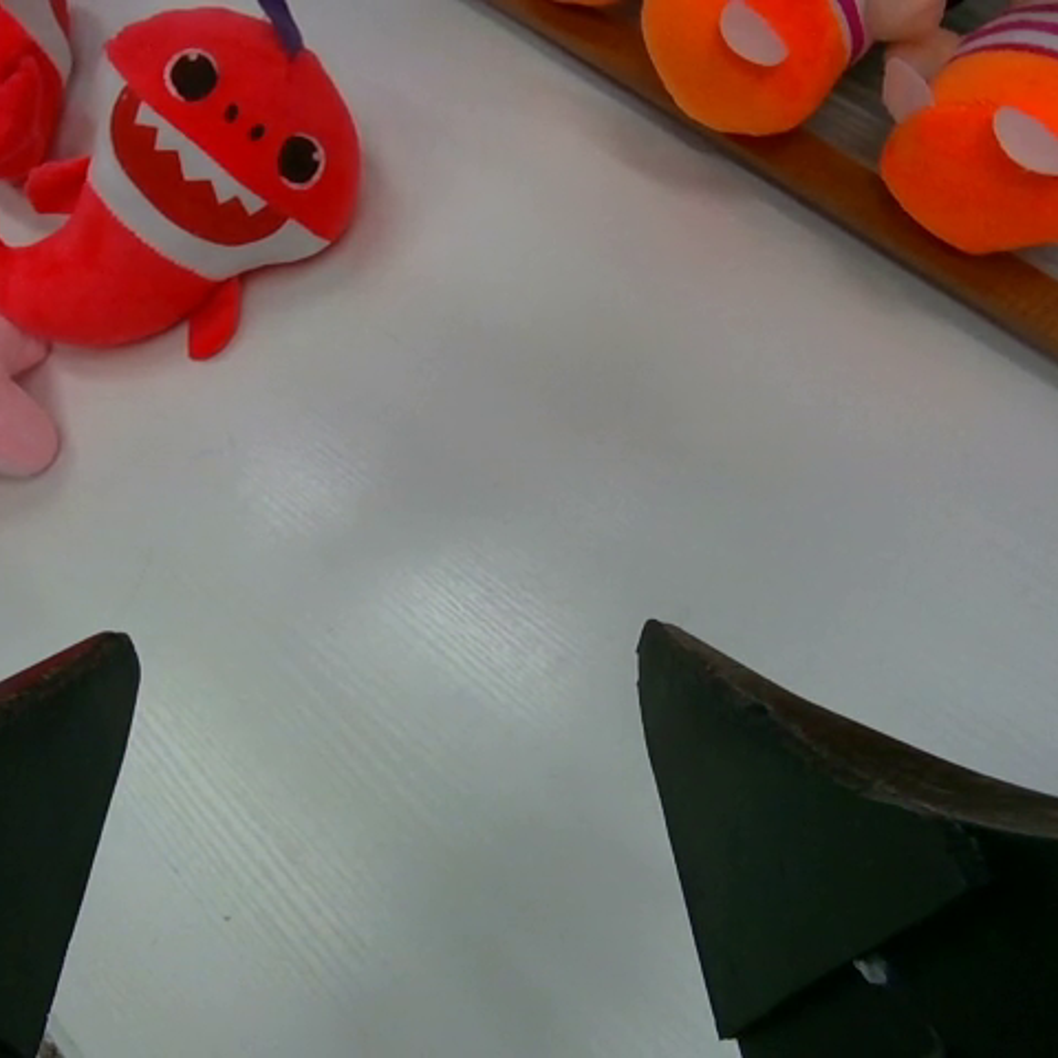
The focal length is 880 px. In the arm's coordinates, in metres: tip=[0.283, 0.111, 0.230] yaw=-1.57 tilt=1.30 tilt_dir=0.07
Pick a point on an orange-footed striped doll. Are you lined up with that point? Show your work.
Orange-footed striped doll: at (999, 148)
Where the gripper would land if lowered straight down: (525, 797)
Offset right in the picture: about 0.178 m
Offset up in the picture: about 0.185 m
Picture right, in the arm's axes = (cos(yaw), sin(yaw)) = (cos(-1.57), sin(-1.57)) = (0.001, -1.000)
Picture up, in the arm's axes = (-sin(yaw), cos(yaw)) = (1.000, 0.001)
Move = offset right * picture right + offset up * picture up = 0.178 * (0.001, -1.000) + 0.185 * (1.000, 0.001) = (0.185, -0.178) m
New position = tip + move = (0.283, 0.111) + (0.185, -0.178) = (0.468, -0.067) m
Length of the move = sqrt(0.185^2 + (-0.178)^2) = 0.257 m
Lined up (within 0.02 m)? 0.257 >= 0.02, so no
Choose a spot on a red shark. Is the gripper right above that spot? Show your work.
Red shark: at (221, 175)
Where the gripper would land if lowered straight down: (525, 797)
Offset right in the picture: about -0.111 m
Offset up in the picture: about 0.261 m
Picture right, in the arm's axes = (cos(yaw), sin(yaw)) = (cos(-1.57), sin(-1.57)) = (0.001, -1.000)
Picture up, in the arm's axes = (-sin(yaw), cos(yaw)) = (1.000, 0.001)
Move = offset right * picture right + offset up * picture up = -0.111 * (0.001, -1.000) + 0.261 * (1.000, 0.001) = (0.261, 0.111) m
New position = tip + move = (0.283, 0.111) + (0.261, 0.111) = (0.544, 0.222) m
Length of the move = sqrt(0.261^2 + 0.111^2) = 0.284 m
Lined up (within 0.02 m)? 0.284 >= 0.02, so no
